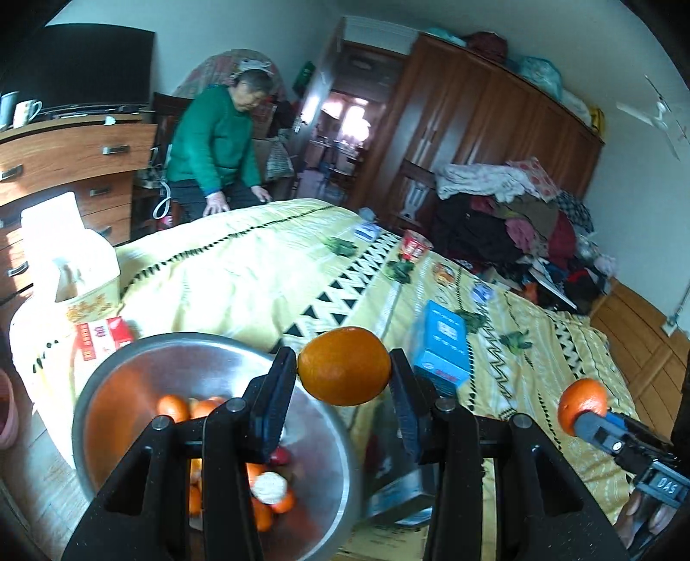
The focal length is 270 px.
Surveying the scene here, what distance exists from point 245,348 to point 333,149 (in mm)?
4868

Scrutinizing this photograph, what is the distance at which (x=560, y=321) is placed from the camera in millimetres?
1055

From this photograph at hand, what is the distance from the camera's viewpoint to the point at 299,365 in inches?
4.19

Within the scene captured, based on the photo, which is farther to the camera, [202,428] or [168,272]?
[168,272]

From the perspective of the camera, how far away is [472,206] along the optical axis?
1.491 m

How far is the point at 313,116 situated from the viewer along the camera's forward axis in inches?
87.84

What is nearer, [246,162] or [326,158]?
[246,162]

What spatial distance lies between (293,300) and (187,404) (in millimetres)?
336

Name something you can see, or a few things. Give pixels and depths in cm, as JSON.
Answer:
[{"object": "blue box", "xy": [442, 345], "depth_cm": 36.2}, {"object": "metal bowl", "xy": [129, 367], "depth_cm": 20.2}, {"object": "orange", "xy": [344, 366], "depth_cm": 9.6}]

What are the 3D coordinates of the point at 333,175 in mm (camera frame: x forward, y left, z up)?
(4522, 201, 2034)

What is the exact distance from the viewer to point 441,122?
170.7cm

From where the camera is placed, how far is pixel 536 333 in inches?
39.57

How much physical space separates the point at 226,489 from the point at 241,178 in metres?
1.439

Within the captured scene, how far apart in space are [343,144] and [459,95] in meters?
3.079

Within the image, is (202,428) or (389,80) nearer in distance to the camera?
(202,428)

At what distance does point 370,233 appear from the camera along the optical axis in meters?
1.087

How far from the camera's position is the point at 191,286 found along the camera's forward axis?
450mm

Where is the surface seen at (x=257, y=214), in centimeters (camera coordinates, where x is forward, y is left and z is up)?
(86.2, 30.2, 25.4)
